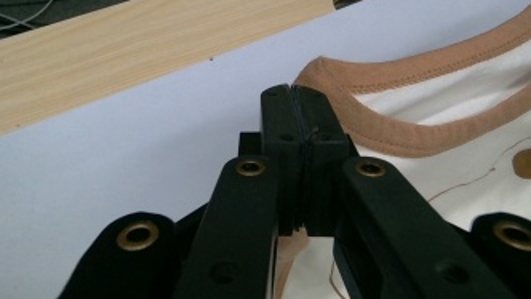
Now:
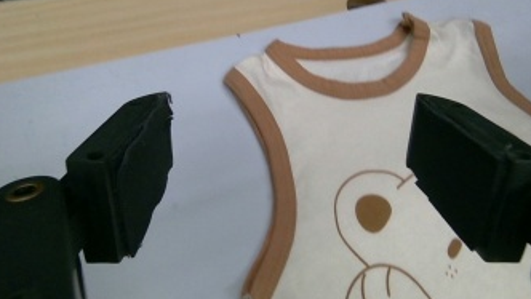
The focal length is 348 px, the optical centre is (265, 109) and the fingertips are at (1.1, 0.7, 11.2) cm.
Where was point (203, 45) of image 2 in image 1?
[173, 77]
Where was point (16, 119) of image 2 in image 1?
out of view
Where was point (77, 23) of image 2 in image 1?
[46, 64]
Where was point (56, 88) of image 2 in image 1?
[21, 148]
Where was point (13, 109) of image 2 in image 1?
out of view
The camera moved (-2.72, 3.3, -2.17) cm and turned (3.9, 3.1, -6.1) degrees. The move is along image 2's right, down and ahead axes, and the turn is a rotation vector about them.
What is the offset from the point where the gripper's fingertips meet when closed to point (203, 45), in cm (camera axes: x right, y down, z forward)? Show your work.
In image 1: (173, 77)
Lens distortion: small
With the camera's turn undone = (173, 77) rotated by (-3.9, -3.1, 6.1) degrees = (156, 90)
Disparity in x = 156 − 203 = -47 px
Pixels from centre = 156 − 265 = -109 px
Depth = (focal length × move right − pixels from centre × move ahead) ÷ disparity = (348 × (-2.72) − (-109) × (-2.17)) ÷ (-47) = (-946.56 − 236.53) ÷ (-47) = -1183.09 ÷ (-47) = 25.2 cm
Right of the camera = (x − centre x) × depth ÷ focal length = (203 − 265) × 25.2 ÷ 348 = -4.5 cm
Down from the camera = (y − centre y) × depth ÷ focal length = (45 − 109) × 25.2 ÷ 348 = -4.6 cm
Offset = (right, down, depth) − fingertips = (-4.5, -4.6, 25.2) − (1.1, 0.7, 11.2) = (-5.6, -5.3, 14.0) cm
Between the fingers? no
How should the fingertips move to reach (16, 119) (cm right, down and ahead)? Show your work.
In image 1: out of view, so can't triangulate
Depth ≈ 20.0 cm
Right of the camera ≈ -14.5 cm
Down from the camera ≈ 0.5 cm
Offset = (right, down, depth) − fingertips = (-14.5, 0.5, 20.0) − (1.1, 0.7, 11.2) = (-15.6, -0.2, 8.8) cm
Between the fingers? no
